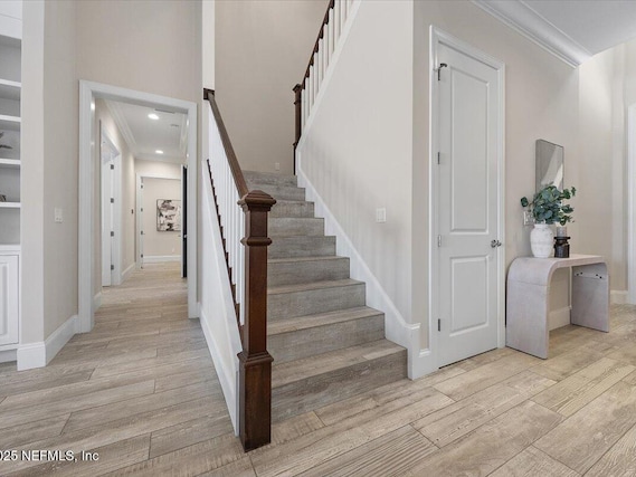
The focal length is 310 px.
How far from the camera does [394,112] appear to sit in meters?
2.21

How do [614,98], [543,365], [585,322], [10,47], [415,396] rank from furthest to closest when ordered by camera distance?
[614,98] → [585,322] → [10,47] → [543,365] → [415,396]

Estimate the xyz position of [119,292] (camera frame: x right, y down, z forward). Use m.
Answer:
(-3.10, 0.84, 4.98)

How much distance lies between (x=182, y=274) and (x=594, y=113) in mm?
7307

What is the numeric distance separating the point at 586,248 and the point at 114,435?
5.32 meters

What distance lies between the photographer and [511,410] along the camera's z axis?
66.4 inches

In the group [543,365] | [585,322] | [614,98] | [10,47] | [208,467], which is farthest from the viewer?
[614,98]

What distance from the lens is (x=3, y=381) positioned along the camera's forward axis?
2132mm

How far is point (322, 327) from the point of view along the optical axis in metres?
2.07

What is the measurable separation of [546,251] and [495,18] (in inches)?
79.4

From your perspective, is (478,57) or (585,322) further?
(585,322)

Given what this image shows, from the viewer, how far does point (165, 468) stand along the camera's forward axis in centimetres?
134

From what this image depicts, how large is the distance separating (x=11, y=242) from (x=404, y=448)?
3244 mm

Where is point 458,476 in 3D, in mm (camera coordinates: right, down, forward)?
(593, 996, 1255)

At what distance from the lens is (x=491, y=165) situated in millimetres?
2471

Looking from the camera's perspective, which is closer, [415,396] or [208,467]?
[208,467]

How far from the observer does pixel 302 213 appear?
3.27 m

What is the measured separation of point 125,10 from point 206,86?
1.35 m

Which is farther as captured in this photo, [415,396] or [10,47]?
[10,47]

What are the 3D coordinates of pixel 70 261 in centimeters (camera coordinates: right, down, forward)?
(-231, 22, 301)

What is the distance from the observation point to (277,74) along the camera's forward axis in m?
4.86

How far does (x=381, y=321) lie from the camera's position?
2288 mm

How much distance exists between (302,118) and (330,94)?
2.93 feet
